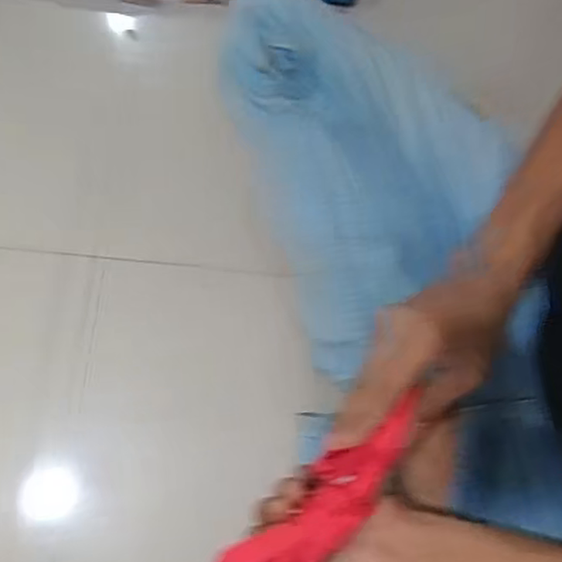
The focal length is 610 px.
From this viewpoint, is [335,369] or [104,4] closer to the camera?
[335,369]

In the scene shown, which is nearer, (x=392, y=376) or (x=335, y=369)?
(x=392, y=376)

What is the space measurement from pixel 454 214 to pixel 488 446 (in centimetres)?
18.0

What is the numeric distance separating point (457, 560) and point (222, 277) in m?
0.329

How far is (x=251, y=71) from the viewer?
1.655 ft

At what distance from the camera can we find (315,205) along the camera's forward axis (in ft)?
1.693

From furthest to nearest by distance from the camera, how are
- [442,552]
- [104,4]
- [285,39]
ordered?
1. [104,4]
2. [285,39]
3. [442,552]

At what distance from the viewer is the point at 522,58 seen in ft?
2.432

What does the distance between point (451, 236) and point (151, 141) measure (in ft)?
1.067

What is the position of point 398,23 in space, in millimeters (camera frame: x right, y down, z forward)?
(130, -287, 704)

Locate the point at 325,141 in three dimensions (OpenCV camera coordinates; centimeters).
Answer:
(3.5, -11.5, 51.4)

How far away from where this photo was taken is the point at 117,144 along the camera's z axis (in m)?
0.637

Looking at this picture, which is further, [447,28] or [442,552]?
[447,28]

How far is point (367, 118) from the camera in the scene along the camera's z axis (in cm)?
51.4

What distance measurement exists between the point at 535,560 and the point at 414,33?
1.802ft

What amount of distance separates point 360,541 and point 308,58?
36.2cm

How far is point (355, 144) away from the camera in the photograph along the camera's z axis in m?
0.513

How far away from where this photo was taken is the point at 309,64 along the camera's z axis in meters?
0.503

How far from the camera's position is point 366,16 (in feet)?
2.252

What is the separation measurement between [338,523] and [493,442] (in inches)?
6.52

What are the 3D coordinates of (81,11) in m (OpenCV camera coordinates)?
(-0.229, -0.309, 0.693)

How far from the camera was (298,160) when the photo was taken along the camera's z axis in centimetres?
51.6

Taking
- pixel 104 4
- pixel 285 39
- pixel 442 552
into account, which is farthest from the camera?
pixel 104 4
